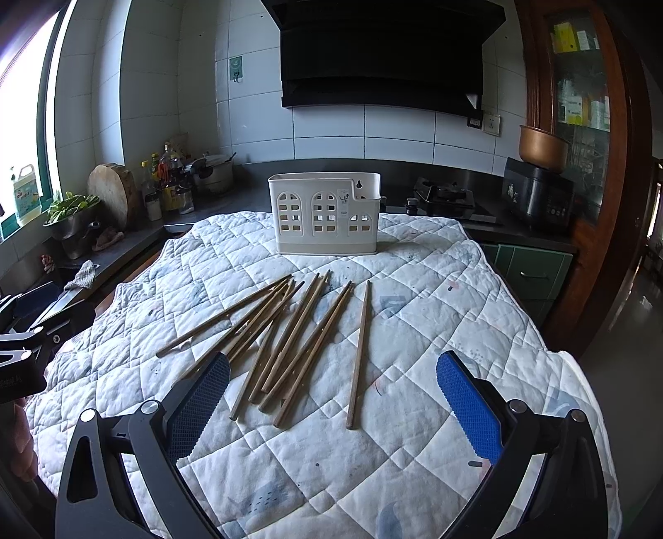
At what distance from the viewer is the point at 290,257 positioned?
470mm

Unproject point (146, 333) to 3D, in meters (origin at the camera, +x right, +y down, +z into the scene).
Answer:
(-0.264, 0.074, 0.291)

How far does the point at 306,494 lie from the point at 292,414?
0.079 meters

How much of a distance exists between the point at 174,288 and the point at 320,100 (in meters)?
0.968

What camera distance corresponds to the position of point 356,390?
0.233m

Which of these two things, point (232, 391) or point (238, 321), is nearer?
point (232, 391)

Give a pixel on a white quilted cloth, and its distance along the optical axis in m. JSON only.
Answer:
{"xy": [414, 414], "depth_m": 0.206}

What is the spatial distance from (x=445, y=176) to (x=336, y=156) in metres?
0.527

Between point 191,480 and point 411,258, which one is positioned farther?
point 411,258

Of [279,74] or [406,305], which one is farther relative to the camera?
[279,74]

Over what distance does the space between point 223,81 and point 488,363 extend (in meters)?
1.463

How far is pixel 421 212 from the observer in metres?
0.775

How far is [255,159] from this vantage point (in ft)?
3.704

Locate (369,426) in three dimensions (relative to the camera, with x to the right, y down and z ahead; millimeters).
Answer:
(34, 128, 199)

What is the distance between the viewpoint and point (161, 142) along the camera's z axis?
927 millimetres

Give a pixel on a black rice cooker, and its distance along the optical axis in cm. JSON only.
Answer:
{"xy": [538, 194], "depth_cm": 63.3}

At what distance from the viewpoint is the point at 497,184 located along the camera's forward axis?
3.321 feet

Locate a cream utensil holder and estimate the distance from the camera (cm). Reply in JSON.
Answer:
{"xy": [325, 213], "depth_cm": 42.9}

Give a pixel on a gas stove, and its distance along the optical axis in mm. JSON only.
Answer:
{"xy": [446, 199], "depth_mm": 846}

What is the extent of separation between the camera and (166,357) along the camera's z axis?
0.848 ft

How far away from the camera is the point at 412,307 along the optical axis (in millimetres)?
338
